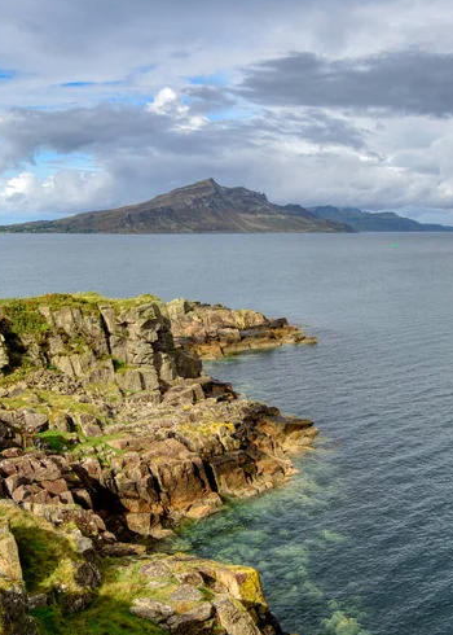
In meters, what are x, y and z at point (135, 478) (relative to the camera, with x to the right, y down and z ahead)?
(-6.97, 12.34, 47.62)

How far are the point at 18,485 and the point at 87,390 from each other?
20.1m

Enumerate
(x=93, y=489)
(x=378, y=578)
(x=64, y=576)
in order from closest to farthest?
(x=64, y=576) → (x=378, y=578) → (x=93, y=489)

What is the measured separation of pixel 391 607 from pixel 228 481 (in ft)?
64.5

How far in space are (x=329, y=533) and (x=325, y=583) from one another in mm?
5979

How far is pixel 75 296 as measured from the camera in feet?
239

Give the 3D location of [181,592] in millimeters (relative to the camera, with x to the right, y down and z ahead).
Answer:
(-1975, 12186, 27442)

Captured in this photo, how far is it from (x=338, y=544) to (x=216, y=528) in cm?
908

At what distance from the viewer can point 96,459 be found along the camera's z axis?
4875 centimetres

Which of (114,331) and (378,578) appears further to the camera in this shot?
(114,331)

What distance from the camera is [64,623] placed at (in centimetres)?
2347

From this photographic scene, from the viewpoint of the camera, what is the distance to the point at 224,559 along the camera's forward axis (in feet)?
131

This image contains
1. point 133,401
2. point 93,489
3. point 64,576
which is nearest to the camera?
point 64,576

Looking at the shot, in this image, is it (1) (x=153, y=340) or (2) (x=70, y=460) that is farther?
(1) (x=153, y=340)

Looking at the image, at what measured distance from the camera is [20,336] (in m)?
65.6

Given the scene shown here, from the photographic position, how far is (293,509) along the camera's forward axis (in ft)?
154

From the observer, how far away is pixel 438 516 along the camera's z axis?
4334 centimetres

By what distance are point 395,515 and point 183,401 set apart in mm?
25375

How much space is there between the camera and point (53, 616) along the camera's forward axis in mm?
23529

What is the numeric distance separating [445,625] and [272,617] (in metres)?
9.54

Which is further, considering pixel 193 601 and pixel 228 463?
pixel 228 463

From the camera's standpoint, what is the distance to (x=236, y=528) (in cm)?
4471

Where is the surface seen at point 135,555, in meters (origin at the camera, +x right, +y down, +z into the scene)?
(-4.96, 12.92, 33.78)
